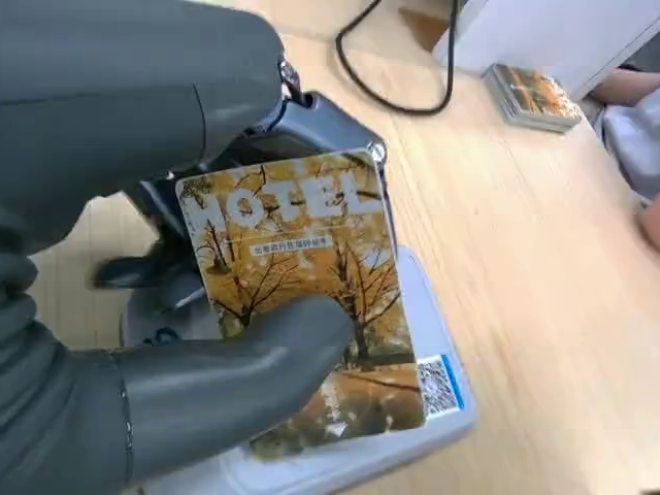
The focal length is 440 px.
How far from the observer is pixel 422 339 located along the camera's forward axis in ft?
0.531

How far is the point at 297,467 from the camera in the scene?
12.3 cm

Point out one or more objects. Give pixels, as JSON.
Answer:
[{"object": "orange hotel card", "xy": [316, 290]}]

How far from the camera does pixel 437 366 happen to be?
0.158m

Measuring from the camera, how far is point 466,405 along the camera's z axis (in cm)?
15.4

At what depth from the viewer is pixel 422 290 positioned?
6.84 inches

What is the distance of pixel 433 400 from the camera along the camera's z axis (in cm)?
15.0
